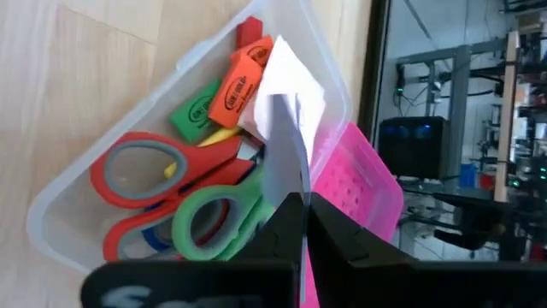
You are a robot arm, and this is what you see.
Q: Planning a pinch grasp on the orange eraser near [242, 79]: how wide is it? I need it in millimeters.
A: Around 20 mm.
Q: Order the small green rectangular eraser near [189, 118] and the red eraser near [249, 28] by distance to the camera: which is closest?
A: The small green rectangular eraser.
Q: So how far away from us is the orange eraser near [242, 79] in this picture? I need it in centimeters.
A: Around 18 cm.
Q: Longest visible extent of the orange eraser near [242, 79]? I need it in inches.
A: Around 2 in.
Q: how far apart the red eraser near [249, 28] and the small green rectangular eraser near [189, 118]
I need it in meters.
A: Around 0.08 m.
